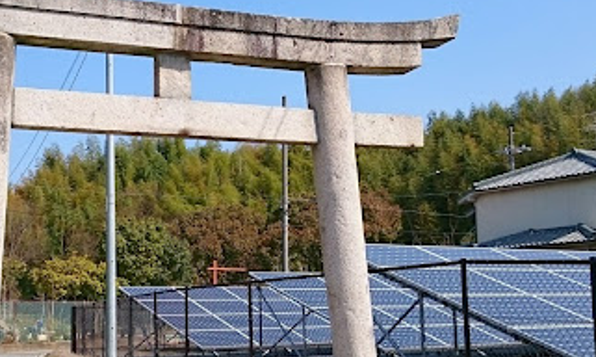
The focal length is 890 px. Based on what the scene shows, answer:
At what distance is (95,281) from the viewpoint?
1789 inches

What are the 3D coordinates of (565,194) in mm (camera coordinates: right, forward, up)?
(11629, 40747, -721)

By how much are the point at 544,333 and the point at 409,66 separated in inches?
158

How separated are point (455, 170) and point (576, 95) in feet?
32.1

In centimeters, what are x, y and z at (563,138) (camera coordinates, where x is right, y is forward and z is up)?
(1502, 5310, 224)

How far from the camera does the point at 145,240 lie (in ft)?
152

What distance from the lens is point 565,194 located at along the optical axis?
4075cm

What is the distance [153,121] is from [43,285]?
3960cm

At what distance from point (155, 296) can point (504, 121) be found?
131 ft

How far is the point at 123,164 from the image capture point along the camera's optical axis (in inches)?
2515

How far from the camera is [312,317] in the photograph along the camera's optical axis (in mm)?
20468

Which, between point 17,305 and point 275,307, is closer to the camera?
point 275,307

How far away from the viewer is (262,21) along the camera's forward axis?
926 cm

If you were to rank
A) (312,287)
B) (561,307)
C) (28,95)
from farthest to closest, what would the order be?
(312,287), (561,307), (28,95)

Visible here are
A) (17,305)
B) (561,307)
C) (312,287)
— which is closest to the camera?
(561,307)

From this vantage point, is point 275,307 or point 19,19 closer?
point 19,19

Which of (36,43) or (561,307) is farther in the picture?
(561,307)

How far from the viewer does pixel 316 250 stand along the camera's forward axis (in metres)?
48.3

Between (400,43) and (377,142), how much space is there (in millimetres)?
1126

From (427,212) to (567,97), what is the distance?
40.2ft

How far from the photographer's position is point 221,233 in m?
49.7

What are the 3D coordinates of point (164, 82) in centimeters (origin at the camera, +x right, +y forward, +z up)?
(-132, 877, 95)

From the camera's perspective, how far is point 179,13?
8794mm
